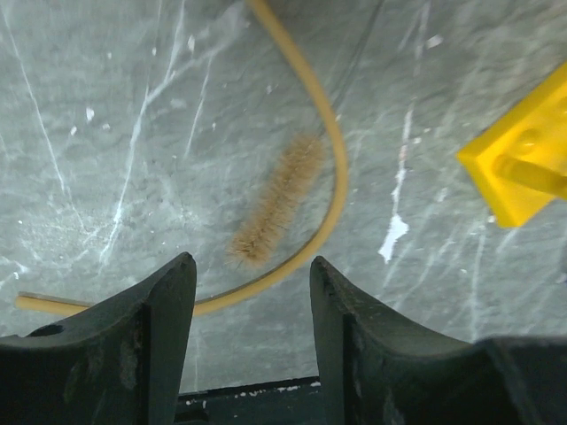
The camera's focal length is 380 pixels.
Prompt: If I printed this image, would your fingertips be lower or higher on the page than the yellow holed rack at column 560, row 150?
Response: In the image, the fingertips appear lower than the yellow holed rack at column 560, row 150.

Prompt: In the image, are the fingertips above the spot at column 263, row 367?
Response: Yes.

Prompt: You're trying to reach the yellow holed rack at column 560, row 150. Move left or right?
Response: Should be right.

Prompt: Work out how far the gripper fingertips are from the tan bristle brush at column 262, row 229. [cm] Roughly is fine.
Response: Distance is 10 cm.

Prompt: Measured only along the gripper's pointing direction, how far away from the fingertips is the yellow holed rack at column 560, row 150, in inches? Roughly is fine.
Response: Something like 5 in.

